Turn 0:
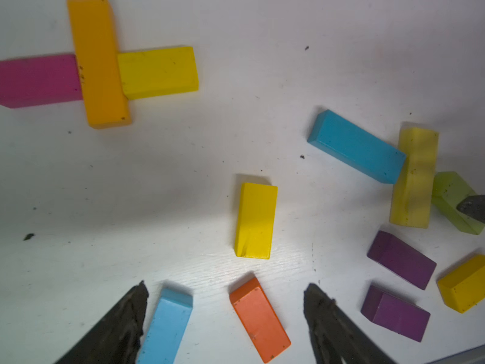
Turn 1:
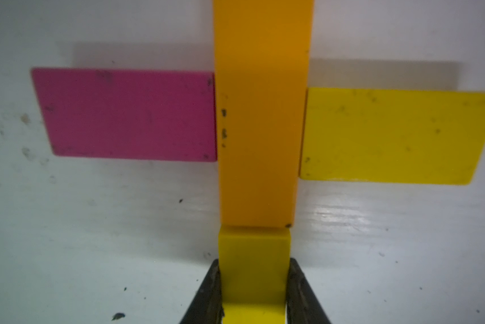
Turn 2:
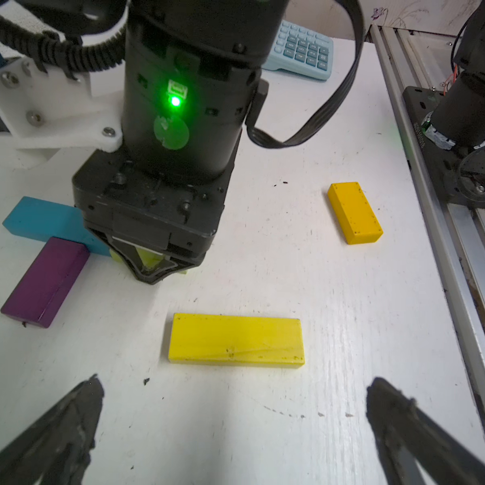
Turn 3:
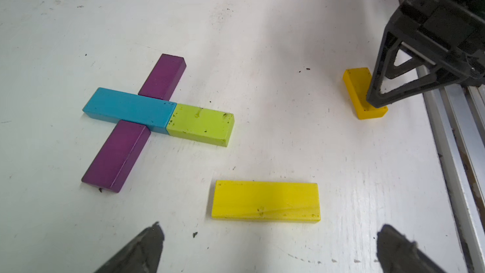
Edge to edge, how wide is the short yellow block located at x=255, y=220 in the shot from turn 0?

0.03 m

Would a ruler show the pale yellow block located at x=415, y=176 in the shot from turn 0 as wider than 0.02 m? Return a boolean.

True

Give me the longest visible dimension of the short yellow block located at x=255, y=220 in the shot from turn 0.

I make the short yellow block located at x=255, y=220 in the shot from turn 0 about 0.06 m.

